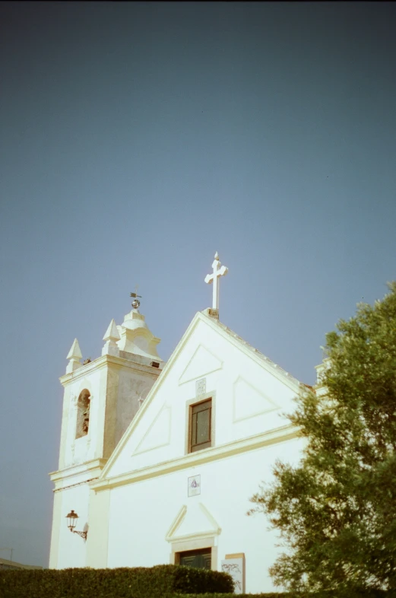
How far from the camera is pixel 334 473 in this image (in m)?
11.5

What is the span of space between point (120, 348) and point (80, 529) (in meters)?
6.98

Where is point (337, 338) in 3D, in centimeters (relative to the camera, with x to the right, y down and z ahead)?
(265, 75, 1311)

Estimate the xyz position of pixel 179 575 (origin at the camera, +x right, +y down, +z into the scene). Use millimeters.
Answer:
(-382, 5779, 14406)

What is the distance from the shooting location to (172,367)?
21812 millimetres

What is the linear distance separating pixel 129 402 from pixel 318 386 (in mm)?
13171

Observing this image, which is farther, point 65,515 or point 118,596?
point 65,515

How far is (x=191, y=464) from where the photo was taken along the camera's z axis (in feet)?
63.5

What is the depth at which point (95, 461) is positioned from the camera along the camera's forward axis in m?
23.7

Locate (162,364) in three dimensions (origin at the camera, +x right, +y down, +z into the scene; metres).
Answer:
(-1.42, 2.61, 27.31)

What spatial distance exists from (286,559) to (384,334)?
4149mm

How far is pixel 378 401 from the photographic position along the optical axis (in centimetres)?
1184

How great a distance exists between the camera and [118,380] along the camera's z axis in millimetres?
25391

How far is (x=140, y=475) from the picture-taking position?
20922mm

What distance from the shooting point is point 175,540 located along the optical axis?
62.0 feet

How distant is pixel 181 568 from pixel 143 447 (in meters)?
7.18

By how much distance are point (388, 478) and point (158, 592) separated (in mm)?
6092

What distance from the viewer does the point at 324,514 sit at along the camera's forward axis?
449 inches

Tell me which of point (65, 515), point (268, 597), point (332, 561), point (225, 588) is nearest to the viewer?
point (332, 561)

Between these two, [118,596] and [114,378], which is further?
[114,378]

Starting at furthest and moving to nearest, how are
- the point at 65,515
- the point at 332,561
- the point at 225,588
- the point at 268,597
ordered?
the point at 65,515 → the point at 225,588 → the point at 268,597 → the point at 332,561

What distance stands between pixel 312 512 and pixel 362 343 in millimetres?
3050

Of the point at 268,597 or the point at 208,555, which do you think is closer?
the point at 268,597
